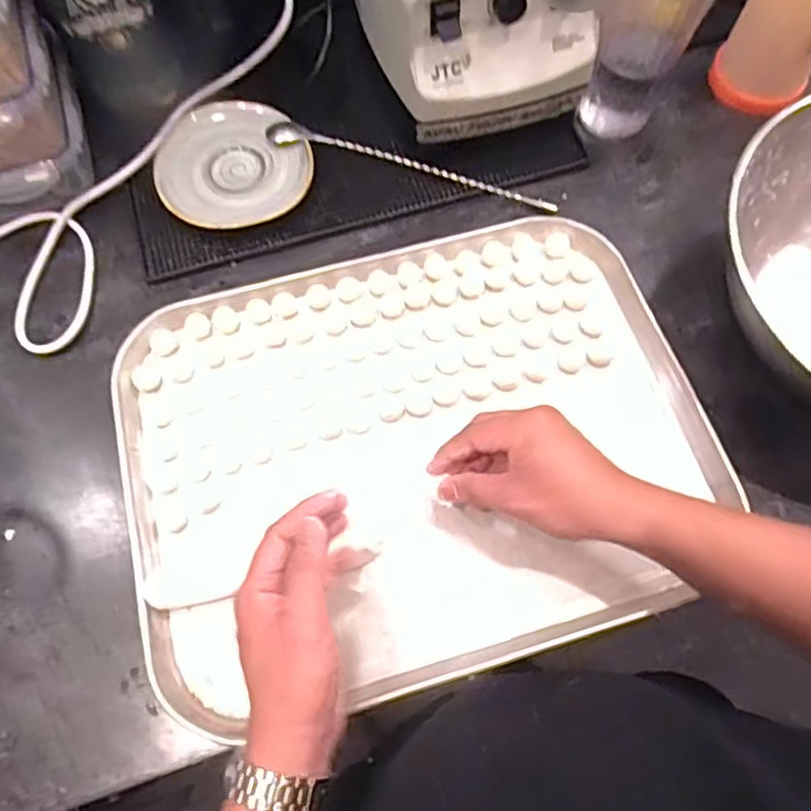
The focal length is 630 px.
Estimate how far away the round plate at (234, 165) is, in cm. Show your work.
Edges: (152, 165), (314, 165)
True span parallel to the image plane ≈ 15.6 cm
Span in pixels = 314 - 152 = 162 px
Depth = focal length * true span / span in pixels = 630 * 15.6 / 162 = 60.7 cm
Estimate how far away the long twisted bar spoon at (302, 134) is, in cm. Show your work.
Edges: (265, 134), (558, 208)
True span parallel to the image plane ≈ 29.6 cm
Span in pixels = sqrt((558 - 265)^2 + (208 - 134)^2) = 302 px
Depth = focal length * true span / span in pixels = 630 * 29.6 / 302 = 61.7 cm
